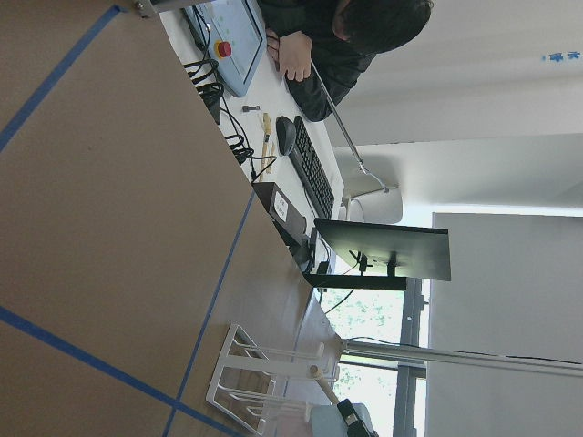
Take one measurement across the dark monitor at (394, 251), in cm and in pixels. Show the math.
True size ≈ 31.3 cm
Edge pixels: (330, 246), (449, 256)
Apparent size = √((449 - 330)² + (256 - 246)²) = 119 px
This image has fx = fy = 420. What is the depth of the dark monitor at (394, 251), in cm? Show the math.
Depth = focal length · true size / apparent size = 420 · 31.3 / 119 = 110.5 cm
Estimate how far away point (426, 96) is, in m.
2.389
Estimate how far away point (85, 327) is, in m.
0.456
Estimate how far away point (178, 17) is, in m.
0.756
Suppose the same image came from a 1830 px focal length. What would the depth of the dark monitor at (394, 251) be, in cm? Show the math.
Depth = focal length · true size / apparent size = 1830 · 31.3 / 119 = 481.3 cm
